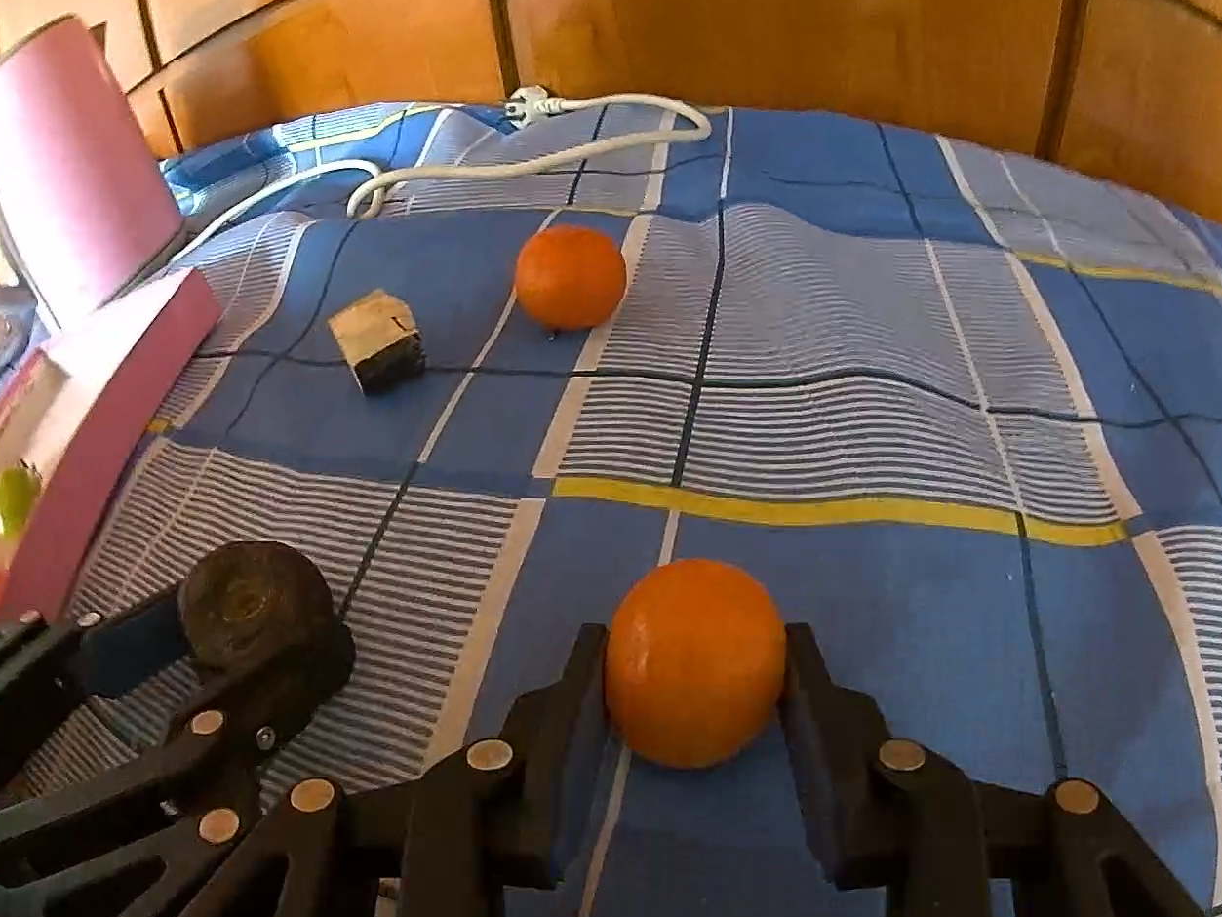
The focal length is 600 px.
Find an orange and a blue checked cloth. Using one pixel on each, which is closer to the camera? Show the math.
Orange: pixel (697, 638), depth ≈ 10.0 cm
Blue checked cloth: pixel (1083, 484), depth ≈ 15.3 cm
Compare the depths: 10.0 < 15.3
Answer: orange
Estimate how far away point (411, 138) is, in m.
0.338
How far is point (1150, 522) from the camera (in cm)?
14.1
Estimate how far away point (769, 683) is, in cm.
10.2
